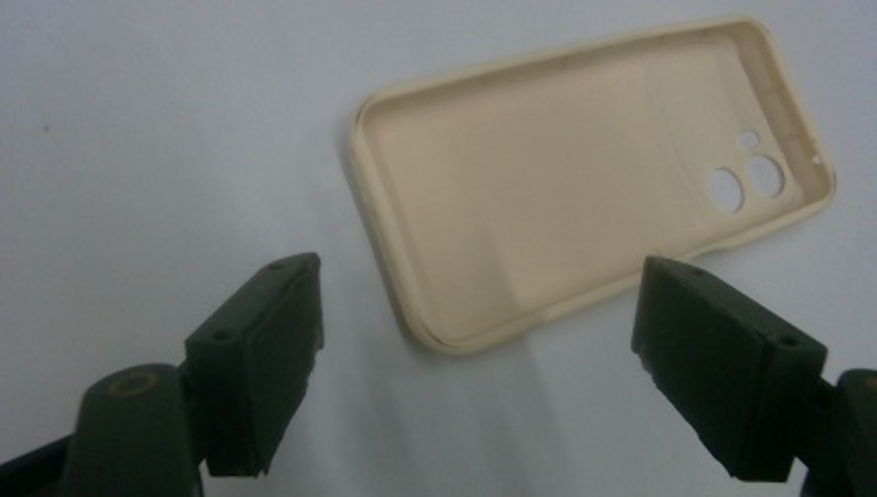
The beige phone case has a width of nine centimetres.
